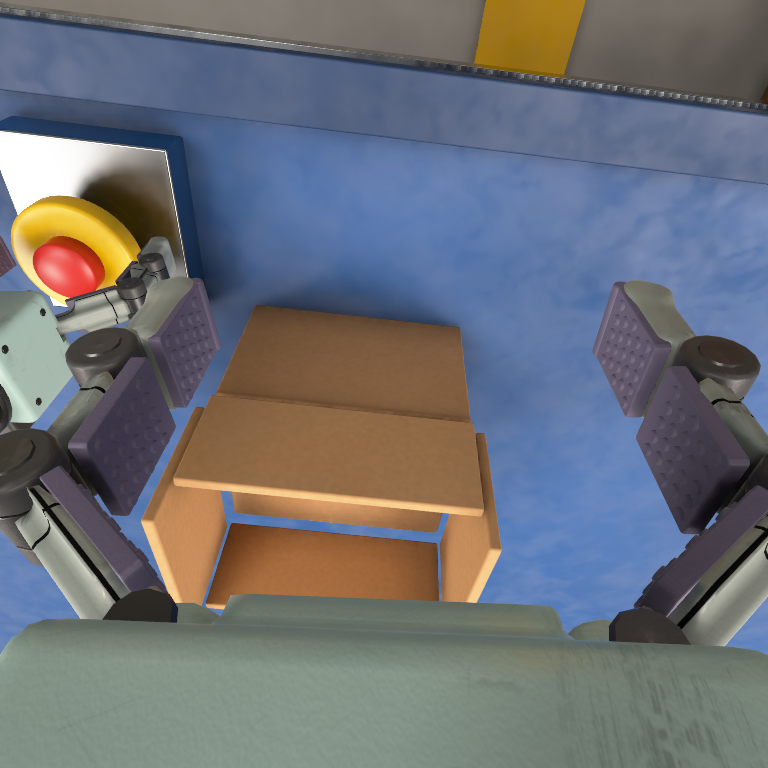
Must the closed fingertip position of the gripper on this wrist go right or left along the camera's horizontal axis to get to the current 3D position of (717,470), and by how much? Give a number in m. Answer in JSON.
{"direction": "right", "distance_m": 0.052}

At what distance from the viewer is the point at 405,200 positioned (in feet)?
1.347

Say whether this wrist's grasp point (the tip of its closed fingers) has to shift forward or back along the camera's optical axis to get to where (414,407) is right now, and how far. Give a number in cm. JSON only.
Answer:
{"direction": "forward", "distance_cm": 25.8}

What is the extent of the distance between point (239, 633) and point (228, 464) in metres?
0.294

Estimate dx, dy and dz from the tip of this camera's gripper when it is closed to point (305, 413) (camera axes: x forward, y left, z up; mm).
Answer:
(233, 63, -41)

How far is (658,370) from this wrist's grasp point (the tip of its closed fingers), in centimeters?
6.4

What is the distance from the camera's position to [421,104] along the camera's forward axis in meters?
0.350

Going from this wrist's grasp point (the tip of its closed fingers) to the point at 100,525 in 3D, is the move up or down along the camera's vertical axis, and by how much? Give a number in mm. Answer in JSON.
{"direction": "down", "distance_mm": 41}

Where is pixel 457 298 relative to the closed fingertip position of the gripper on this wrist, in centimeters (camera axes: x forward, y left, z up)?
(33.0, -6.3, 6.0)

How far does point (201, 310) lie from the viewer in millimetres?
134

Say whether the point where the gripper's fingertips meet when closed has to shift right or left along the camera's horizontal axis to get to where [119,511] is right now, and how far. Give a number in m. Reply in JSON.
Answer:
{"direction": "left", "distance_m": 0.059}

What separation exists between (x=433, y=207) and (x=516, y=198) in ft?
0.219

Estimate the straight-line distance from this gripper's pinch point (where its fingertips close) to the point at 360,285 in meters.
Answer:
0.335

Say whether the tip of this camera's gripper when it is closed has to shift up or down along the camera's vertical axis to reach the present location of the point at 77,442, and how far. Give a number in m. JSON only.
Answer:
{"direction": "down", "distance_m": 0.030}

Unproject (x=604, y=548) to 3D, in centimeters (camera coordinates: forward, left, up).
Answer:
(73.2, -32.1, -24.0)

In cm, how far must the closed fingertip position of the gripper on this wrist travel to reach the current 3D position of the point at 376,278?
33.0

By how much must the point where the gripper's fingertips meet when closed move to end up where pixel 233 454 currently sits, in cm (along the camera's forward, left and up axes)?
(19.7, 10.6, -6.7)

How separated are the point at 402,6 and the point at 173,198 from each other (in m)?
0.949

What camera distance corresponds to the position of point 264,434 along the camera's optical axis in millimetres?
352

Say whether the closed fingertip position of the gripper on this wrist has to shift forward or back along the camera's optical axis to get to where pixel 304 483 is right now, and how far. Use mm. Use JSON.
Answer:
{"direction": "forward", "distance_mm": 186}
